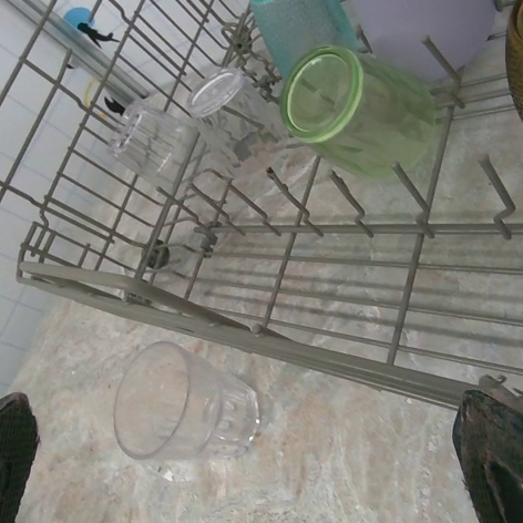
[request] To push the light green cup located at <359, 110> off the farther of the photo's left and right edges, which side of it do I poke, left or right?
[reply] right
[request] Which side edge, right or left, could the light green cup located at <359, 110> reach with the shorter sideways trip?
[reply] right
